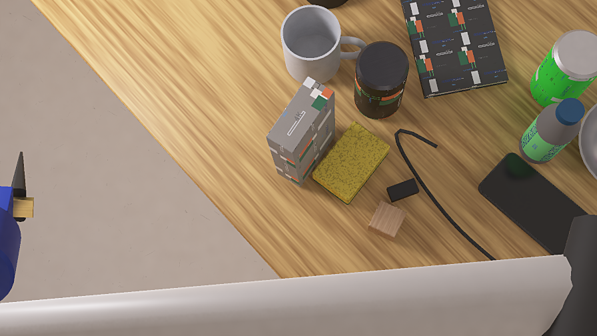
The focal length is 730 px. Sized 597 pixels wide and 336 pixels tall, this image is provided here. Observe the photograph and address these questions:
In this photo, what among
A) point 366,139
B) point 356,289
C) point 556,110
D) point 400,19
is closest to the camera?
point 356,289

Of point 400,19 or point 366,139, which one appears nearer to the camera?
point 366,139

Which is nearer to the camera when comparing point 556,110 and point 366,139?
point 556,110

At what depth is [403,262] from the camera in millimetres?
957

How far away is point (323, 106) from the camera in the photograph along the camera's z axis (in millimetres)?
836

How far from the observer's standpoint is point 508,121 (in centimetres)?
99.9

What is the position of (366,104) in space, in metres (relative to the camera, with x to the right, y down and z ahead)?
(0.090, -0.084, 0.958)

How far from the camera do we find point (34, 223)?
192.5 centimetres

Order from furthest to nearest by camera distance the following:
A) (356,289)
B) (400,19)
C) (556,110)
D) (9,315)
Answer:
1. (400,19)
2. (556,110)
3. (9,315)
4. (356,289)

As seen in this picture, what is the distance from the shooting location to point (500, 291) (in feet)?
1.169

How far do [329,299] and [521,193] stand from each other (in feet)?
2.099

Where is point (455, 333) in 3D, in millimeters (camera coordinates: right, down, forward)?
(79, 83, 364)

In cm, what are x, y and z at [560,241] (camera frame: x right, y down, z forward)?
(34.1, 9.6, 94.5)

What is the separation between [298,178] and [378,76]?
0.166 metres

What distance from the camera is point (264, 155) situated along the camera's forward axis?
1005mm

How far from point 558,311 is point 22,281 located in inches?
69.70

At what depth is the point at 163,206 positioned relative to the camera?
1.918 meters

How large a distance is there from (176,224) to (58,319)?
1.461 metres

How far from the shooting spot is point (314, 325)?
38.9cm

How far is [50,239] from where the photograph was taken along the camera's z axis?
191.1 cm

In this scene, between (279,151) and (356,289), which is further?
(279,151)

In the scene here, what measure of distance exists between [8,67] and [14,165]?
288mm

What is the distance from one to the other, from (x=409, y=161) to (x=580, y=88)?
0.771ft
